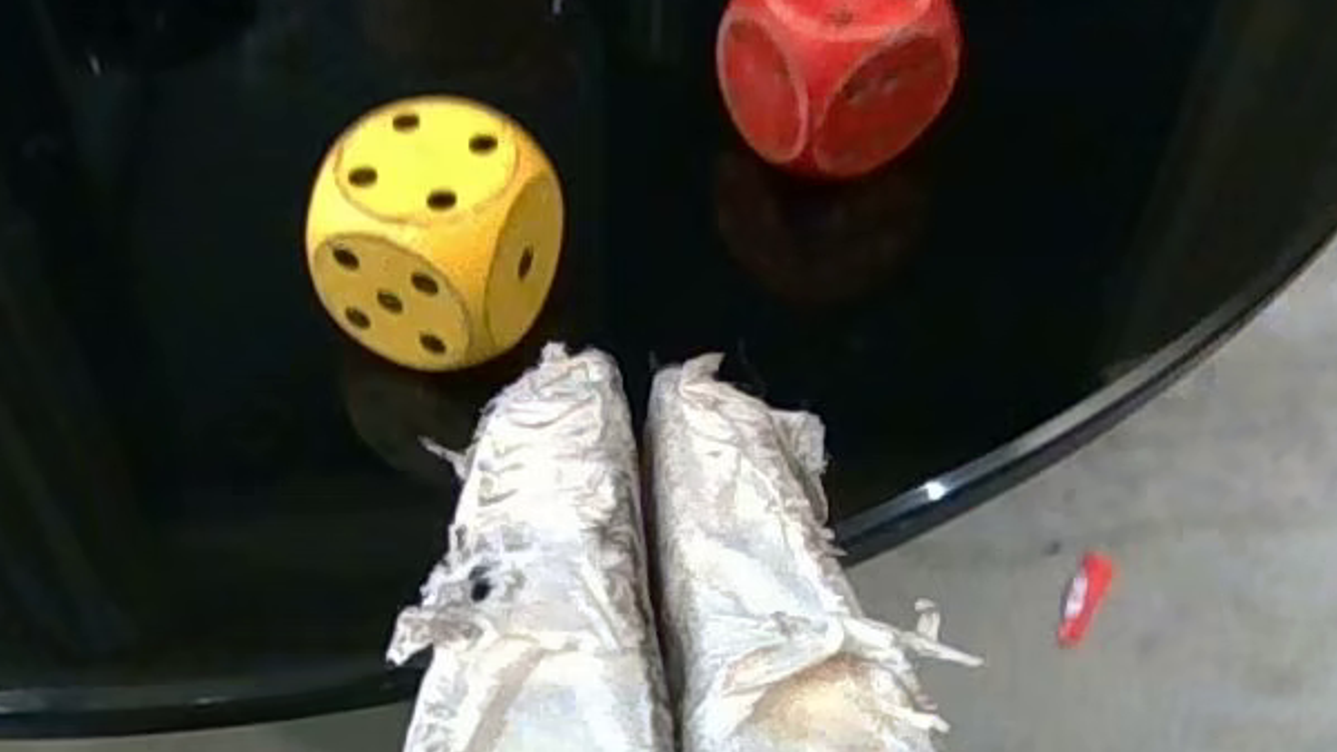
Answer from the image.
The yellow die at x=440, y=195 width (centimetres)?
Close to 6.4 cm.
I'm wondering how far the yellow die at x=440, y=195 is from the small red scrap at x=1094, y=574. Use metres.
Straight line: 0.610 m.
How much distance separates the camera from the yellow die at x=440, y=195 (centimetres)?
About 34.4 cm.
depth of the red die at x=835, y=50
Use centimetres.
Depth: 37.4 cm.
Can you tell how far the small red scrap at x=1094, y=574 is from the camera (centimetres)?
About 82.5 cm from the camera.
